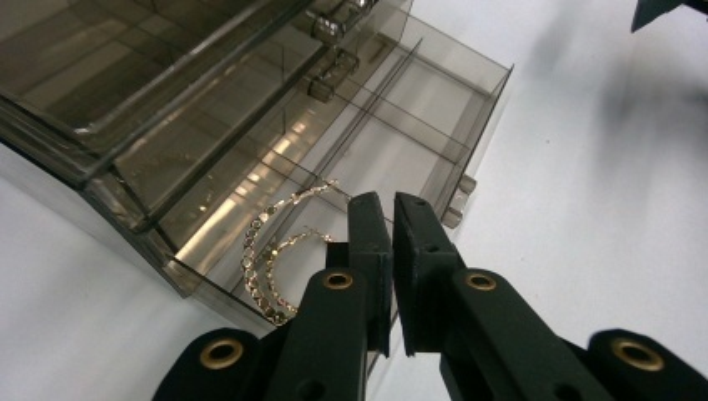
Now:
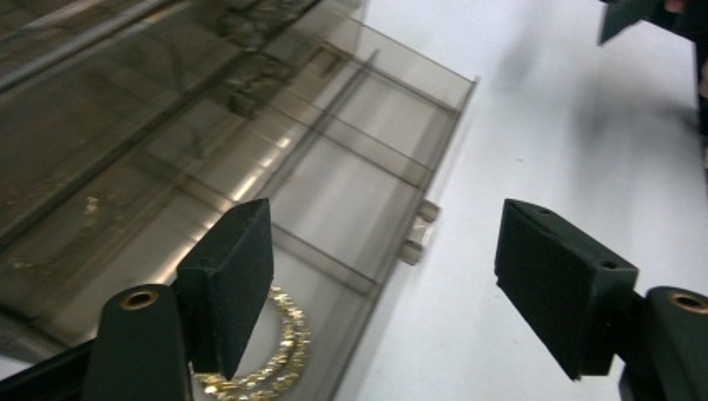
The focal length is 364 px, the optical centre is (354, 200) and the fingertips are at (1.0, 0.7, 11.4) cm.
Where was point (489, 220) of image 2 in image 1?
[519, 194]
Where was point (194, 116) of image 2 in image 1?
[285, 100]
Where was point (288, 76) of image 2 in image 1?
[353, 66]
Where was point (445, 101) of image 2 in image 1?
[481, 86]
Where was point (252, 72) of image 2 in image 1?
[326, 63]
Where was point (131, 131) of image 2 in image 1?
[239, 120]
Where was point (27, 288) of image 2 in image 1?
[170, 234]
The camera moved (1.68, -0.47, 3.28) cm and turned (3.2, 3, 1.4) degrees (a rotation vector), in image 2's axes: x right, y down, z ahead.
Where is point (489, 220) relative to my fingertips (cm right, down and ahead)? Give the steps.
Match in image 1: (519, 194)
Lens distortion: small
With the camera's turn undone = (519, 194) rotated by (-3.2, -3, -1.4) degrees = (497, 211)
Shift in y = 211 - 220 = -9 px, too small to triangulate
Estimated depth: about 20.8 cm
Right of the camera = (x - centre x) * depth / focal length = (489 - 354) * 20.8 / 364 = 7.7 cm
Down from the camera = (y - centre y) * depth / focal length = (220 - 200) * 20.8 / 364 = 1.1 cm
Offset = (right, down, depth) - fingertips = (7.7, 1.1, 20.8) - (1.0, 0.7, 11.4) = (6.7, 0.4, 9.4) cm
Is that point where the fingertips would close? no
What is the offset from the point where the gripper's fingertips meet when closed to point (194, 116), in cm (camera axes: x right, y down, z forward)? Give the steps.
Match in image 1: (285, 100)
Lens distortion: small
With the camera's turn undone = (285, 100) rotated by (-3.2, -3, -1.4) degrees = (264, 122)
Shift in x = 264 - 194 = 70 px
Pixels from centre = 264 - 354 = -90 px
Depth = (focal length * move right - pixels from centre * move ahead) / shift = (364 * 1.68 - (-90) * 3.28) / 70 = (611.52 - (-295.2)) / 70 = 906.72 / 70 = 13.0 cm
Right of the camera = (x - centre x) * depth / focal length = (194 - 354) * 13.0 / 364 = -5.7 cm
Down from the camera = (y - centre y) * depth / focal length = (116 - 200) * 13.0 / 364 = -3.0 cm
Offset = (right, down, depth) - fingertips = (-5.7, -3.0, 13.0) - (1.0, 0.7, 11.4) = (-6.7, -3.7, 1.6) cm
Is that point where the fingertips would close? no
